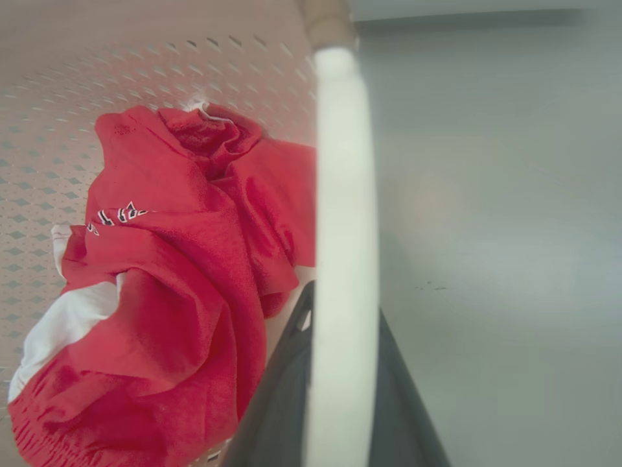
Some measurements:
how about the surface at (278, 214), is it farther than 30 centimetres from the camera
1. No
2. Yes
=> 1. No
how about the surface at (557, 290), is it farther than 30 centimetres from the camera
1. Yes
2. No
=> 2. No
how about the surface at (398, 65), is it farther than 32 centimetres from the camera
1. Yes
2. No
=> 2. No
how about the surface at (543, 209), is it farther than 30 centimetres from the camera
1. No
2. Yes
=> 1. No
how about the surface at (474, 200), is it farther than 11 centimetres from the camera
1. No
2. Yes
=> 2. Yes
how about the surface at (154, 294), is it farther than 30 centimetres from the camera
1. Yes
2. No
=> 2. No
